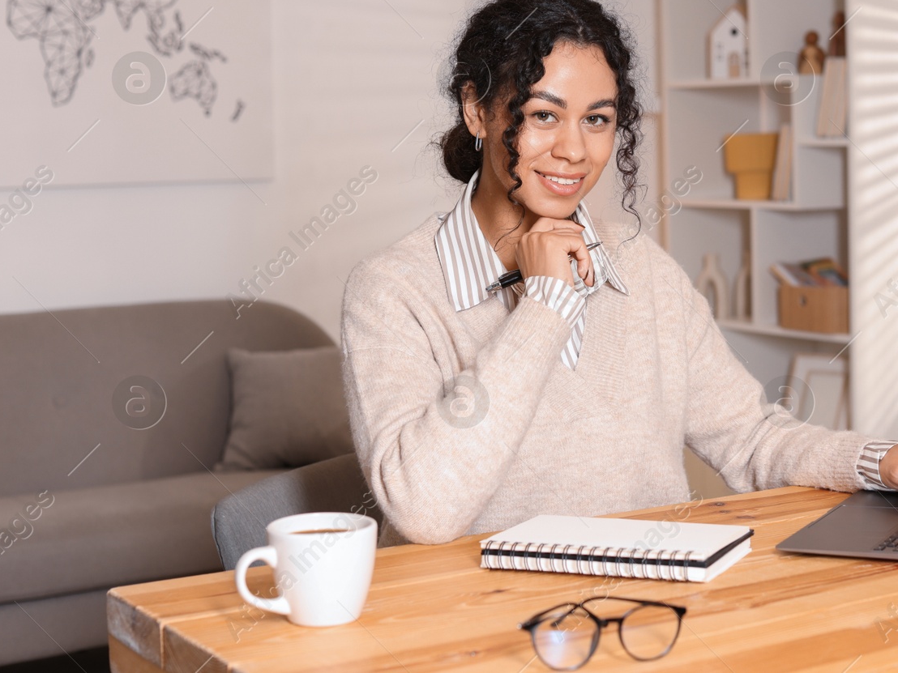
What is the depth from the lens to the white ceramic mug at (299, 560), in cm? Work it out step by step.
Edge pixels: (235, 566), (373, 566)
Physical size parallel to the image plane ~ 11.3 cm
Size in pixels = 373 - 235 = 138 px
Focal length ~ 1240 px
Depth = focal length * physical size / size in pixels = 1240 * 11.3 / 138 = 101.5 cm
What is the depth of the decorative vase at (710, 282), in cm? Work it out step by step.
Edge pixels: (703, 256), (727, 317)
Physical size parallel to the image plane ~ 23.4 cm
Size in pixels = sqrt((727 - 703)**2 + (317 - 256)**2) = 66 px
Depth = focal length * physical size / size in pixels = 1240 * 23.4 / 66 = 439.6 cm
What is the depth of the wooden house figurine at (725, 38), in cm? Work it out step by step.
Edge pixels: (733, 5), (733, 78)
Physical size parallel to the image plane ~ 25.5 cm
Size in pixels = 78 - 5 = 73 px
Depth = focal length * physical size / size in pixels = 1240 * 25.5 / 73 = 433.2 cm
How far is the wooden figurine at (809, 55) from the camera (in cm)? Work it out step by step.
Edge pixels: (813, 30), (810, 74)
Physical size parallel to the image plane ~ 14.6 cm
Size in pixels = sqrt((813 - 810)**2 + (74 - 30)**2) = 44 px
Depth = focal length * physical size / size in pixels = 1240 * 14.6 / 44 = 411.5 cm
